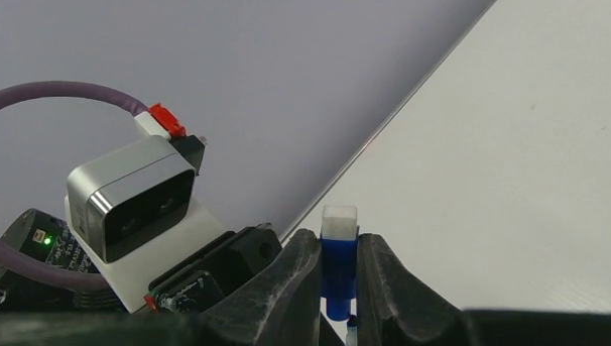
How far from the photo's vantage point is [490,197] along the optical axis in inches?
18.86

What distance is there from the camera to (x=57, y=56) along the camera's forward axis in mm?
541

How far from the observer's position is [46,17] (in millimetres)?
522

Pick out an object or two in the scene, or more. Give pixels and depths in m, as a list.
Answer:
- blue cap (337, 263): 0.137 m

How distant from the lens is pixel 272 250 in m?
0.21

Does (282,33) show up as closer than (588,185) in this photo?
No

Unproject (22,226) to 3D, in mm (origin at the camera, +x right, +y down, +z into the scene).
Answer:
(-150, 29, 245)

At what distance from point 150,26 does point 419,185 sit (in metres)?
0.39

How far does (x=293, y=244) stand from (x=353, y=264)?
0.02 meters

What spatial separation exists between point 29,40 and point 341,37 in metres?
0.39

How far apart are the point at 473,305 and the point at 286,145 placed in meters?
0.38

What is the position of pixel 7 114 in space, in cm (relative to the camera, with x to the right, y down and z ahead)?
(-34.7, -6.8, 54.4)

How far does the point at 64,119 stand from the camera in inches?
22.37

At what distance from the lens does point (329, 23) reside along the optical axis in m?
0.65

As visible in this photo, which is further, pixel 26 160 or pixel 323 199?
pixel 323 199

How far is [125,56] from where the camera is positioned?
567mm

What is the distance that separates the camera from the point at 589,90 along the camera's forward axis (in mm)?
468
